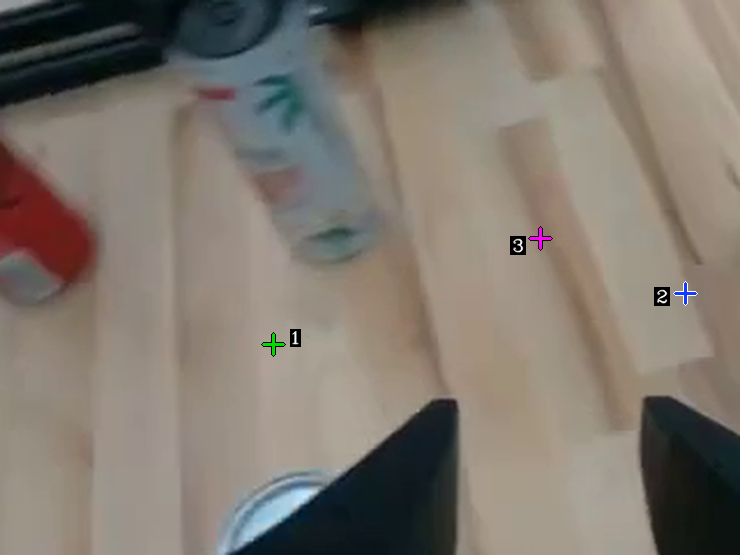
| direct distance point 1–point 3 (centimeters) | 15.8 |
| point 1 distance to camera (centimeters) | 41.6 |
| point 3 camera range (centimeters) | 40.8 |
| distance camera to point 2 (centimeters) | 37.0 |
